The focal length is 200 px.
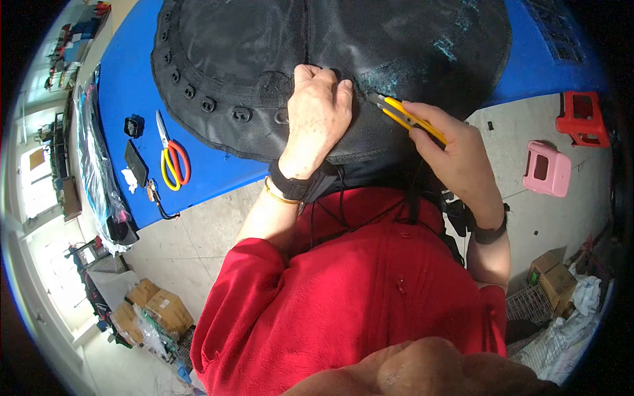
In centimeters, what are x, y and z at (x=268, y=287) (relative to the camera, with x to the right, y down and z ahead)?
(-5.6, 11.4, 22.2)

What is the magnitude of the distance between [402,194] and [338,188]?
125 mm

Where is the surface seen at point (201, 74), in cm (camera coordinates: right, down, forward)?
(-23.4, -24.4, 31.7)

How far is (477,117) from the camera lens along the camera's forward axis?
74.7 cm

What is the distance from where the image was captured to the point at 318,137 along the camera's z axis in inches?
9.26

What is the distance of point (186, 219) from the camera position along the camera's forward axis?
1.44m

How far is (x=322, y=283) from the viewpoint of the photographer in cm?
18.9

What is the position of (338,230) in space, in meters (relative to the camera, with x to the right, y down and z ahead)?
(0.043, 0.068, 0.360)

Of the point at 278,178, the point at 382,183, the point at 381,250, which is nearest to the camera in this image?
the point at 381,250

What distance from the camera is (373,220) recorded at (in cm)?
34.8

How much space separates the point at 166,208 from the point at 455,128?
2.086ft

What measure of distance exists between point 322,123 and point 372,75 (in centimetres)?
12.5

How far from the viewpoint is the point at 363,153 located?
0.30 metres

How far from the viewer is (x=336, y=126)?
23.4 cm

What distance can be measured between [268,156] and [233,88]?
0.451 ft

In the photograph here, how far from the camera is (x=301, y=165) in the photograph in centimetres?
25.2

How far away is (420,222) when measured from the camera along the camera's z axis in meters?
0.34

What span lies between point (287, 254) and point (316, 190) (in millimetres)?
125

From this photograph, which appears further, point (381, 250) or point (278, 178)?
point (278, 178)

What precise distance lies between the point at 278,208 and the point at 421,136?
22.0 cm

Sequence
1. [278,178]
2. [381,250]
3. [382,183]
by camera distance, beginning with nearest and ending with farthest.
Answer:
1. [381,250]
2. [278,178]
3. [382,183]

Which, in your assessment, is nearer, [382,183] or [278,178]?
[278,178]
